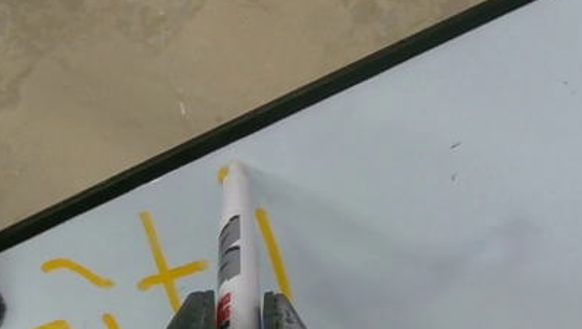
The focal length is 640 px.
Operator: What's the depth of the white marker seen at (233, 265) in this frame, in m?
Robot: About 0.143 m
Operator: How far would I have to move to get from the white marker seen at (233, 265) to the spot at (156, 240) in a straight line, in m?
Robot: About 0.065 m
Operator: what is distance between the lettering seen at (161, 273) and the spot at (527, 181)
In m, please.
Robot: About 0.121 m
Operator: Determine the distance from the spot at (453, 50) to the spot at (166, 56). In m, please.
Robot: About 0.282 m
